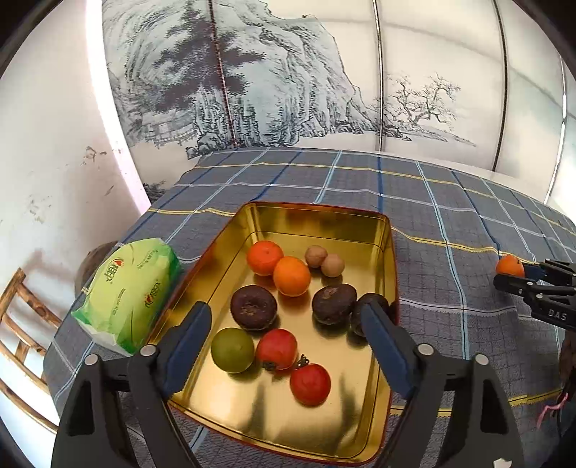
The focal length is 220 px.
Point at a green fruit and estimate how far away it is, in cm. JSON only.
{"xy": [233, 345], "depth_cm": 15.1}
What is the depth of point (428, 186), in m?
0.376
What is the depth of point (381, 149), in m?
0.656
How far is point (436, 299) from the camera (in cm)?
19.2
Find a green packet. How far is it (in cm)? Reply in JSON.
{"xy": [130, 286], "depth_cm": 17.6}
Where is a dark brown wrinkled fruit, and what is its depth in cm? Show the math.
Location: (333, 302)
Endpoints: (312, 308), (355, 301)
Apparent size = √((355 − 312)² + (308 − 301)²) = 44 px
True size ≈ 3.8 cm
Distance from the camera = focal length × true size / apparent size = 220 × 3.8 / 44 = 19.0 cm
